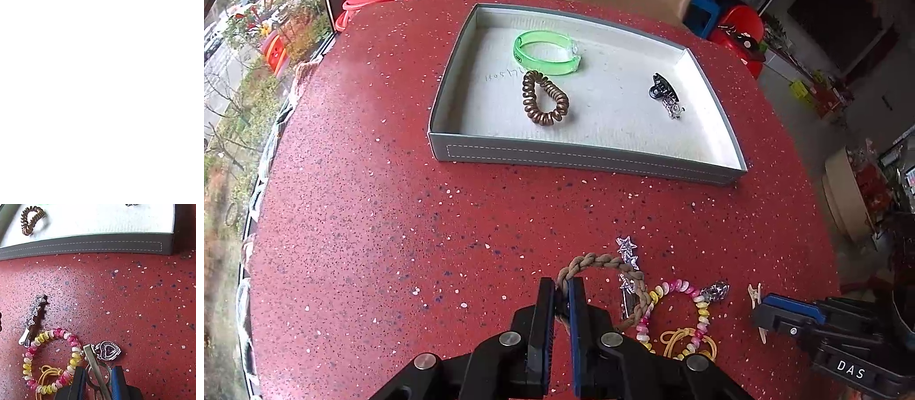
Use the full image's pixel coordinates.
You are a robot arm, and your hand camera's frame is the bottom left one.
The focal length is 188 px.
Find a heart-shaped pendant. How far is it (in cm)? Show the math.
Pixel: (110, 351)
Endpoints: (104, 340), (110, 361)
Size in pixels = sqrt((110 - 104)**2 + (361 - 340)**2) = 22 px
True size ~ 2.0 cm
Distance from the camera = focal length * true size / size in pixels = 188 * 2.0 / 22 = 17.1 cm
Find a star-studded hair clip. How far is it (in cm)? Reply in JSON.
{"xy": [33, 315], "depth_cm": 20.2}
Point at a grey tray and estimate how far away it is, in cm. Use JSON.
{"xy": [78, 248], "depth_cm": 20.5}
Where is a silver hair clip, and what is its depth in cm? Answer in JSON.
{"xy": [99, 379], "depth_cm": 12.7}
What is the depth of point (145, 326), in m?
0.17
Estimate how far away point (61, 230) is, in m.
0.23
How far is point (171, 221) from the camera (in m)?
0.19
